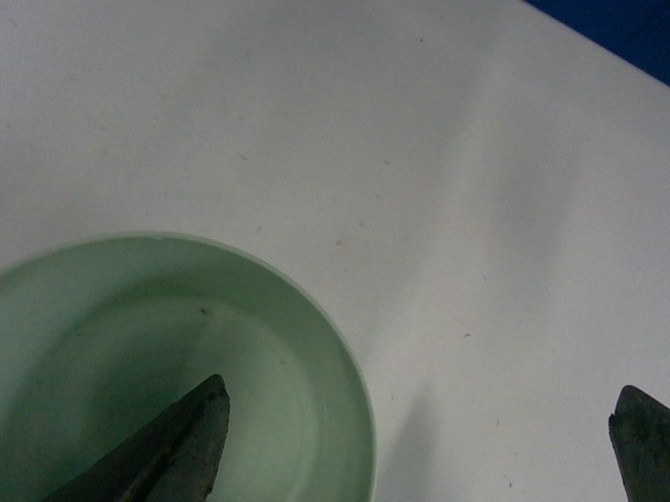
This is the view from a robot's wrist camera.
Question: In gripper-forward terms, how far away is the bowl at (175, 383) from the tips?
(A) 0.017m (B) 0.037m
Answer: (B) 0.037m

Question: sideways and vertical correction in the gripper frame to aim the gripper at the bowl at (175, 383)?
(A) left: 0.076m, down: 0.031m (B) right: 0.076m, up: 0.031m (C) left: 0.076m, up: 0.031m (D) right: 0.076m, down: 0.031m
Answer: (A) left: 0.076m, down: 0.031m

